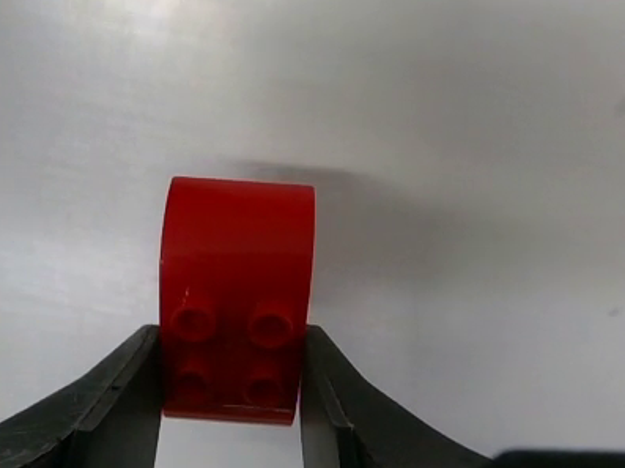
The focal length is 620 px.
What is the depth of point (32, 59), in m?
0.17
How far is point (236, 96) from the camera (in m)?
0.17
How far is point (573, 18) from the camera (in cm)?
16.1
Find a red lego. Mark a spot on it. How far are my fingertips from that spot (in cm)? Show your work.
Where the fingertips would meet: pixel (230, 341), depth ≈ 14.9 cm
Red lego: pixel (238, 238), depth ≈ 12.8 cm
Ahead = object depth − fingertip depth = 12.8 − 14.9 = -2.1 cm
Right of the fingertips ≈ 0.2 cm
Down from the fingertips ≈ -2.4 cm
Total distance = √(ahead² + right² + down²) = √((-2.1)² + 0.2² + (-2.4)²) = 3.2 cm
